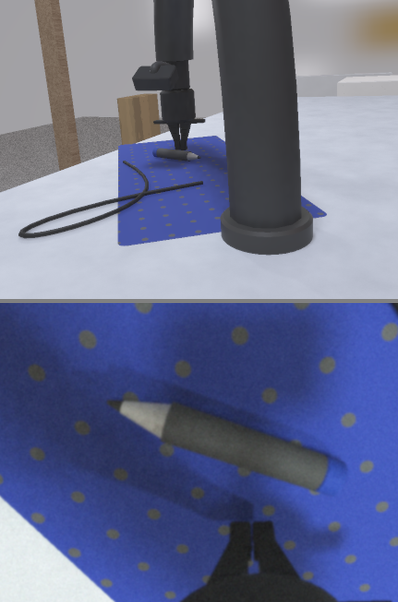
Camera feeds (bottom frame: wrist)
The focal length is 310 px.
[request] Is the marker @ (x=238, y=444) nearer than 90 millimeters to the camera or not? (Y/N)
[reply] N
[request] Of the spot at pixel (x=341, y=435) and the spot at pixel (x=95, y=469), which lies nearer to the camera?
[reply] the spot at pixel (x=341, y=435)
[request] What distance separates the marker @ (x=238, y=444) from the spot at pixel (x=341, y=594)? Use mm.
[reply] roughly 128 millimeters
